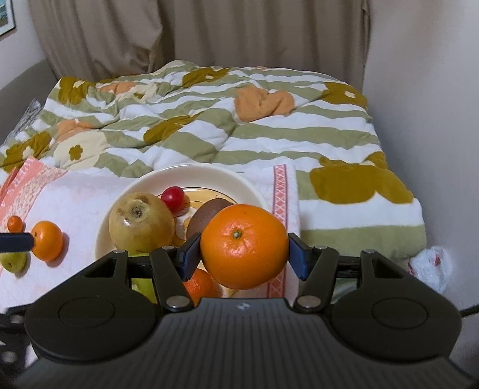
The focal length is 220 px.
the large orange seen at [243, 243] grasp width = 0.05 m.
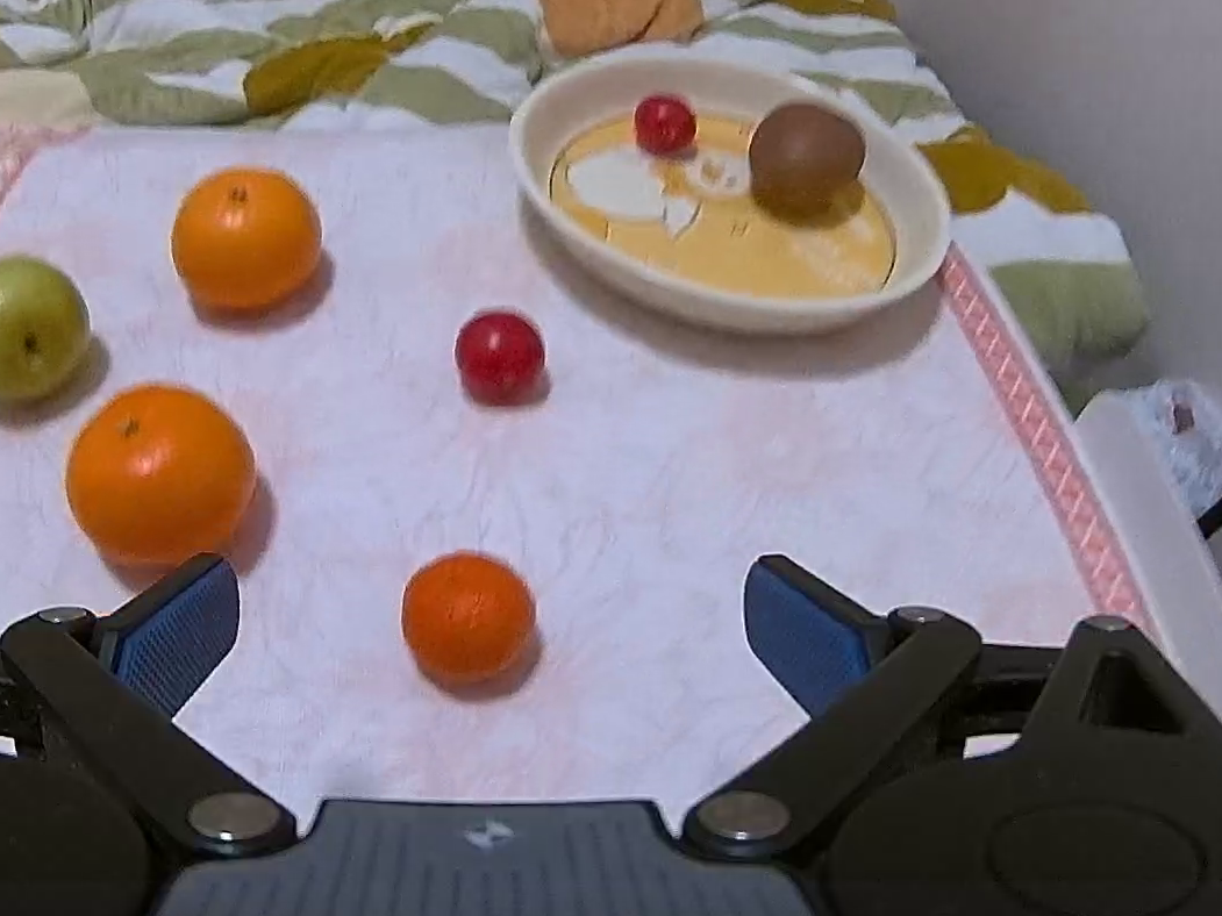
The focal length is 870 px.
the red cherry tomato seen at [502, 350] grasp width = 0.03 m.
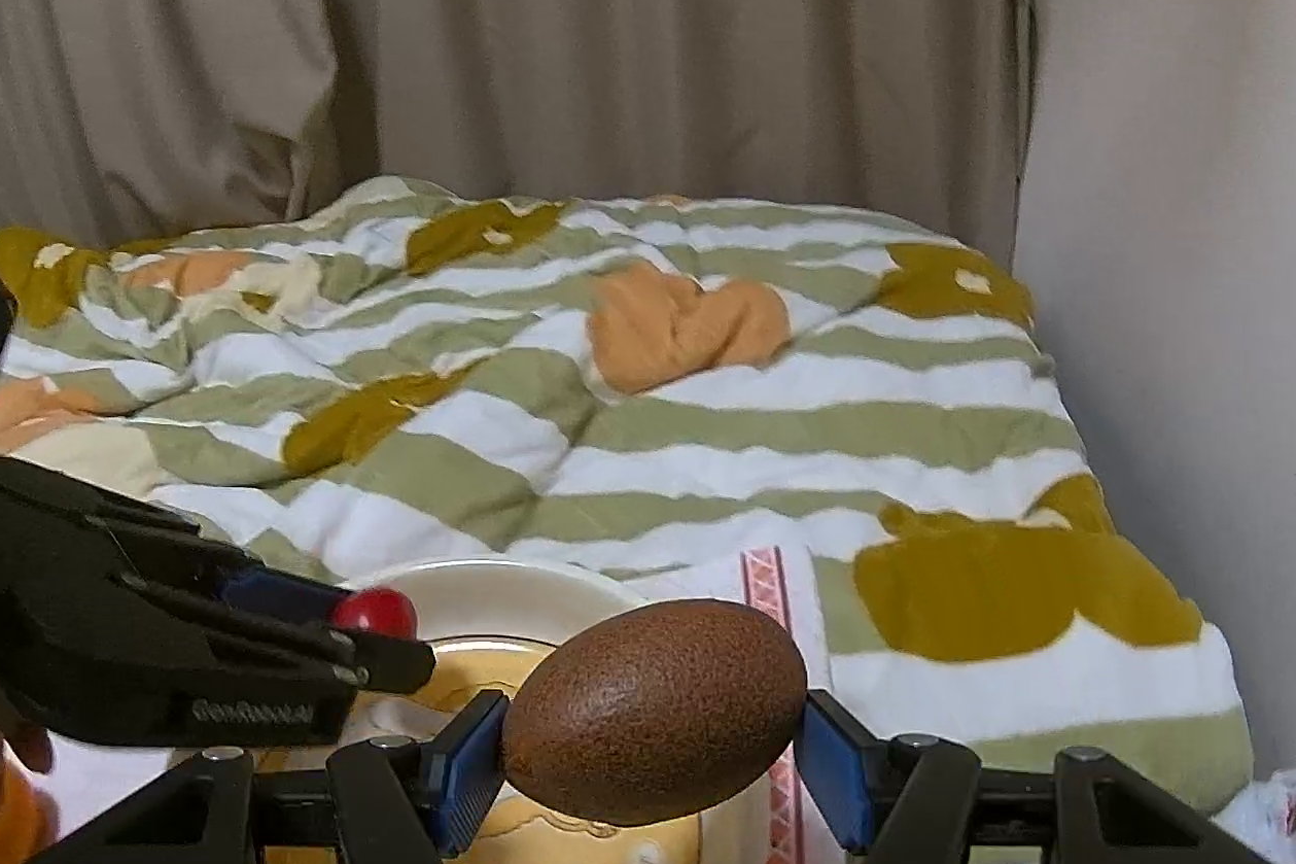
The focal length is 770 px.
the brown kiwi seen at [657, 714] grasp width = 0.04 m.
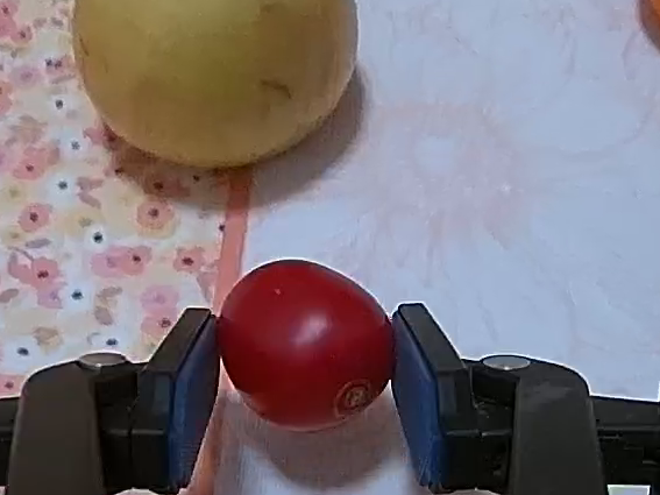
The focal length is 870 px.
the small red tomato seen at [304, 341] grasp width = 0.03 m.
